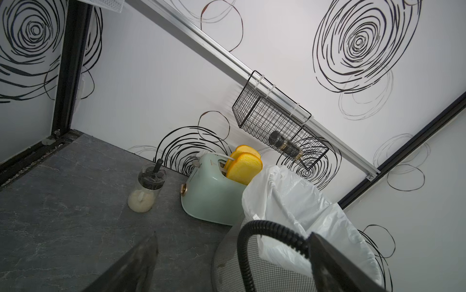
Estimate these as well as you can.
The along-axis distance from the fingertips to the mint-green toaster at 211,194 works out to 28.8 centimeters.
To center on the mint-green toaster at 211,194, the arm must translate left.
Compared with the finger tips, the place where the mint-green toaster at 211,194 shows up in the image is higher.
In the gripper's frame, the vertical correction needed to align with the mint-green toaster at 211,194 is 22.4 centimeters down.
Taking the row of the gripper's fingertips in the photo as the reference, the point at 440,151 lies above it.
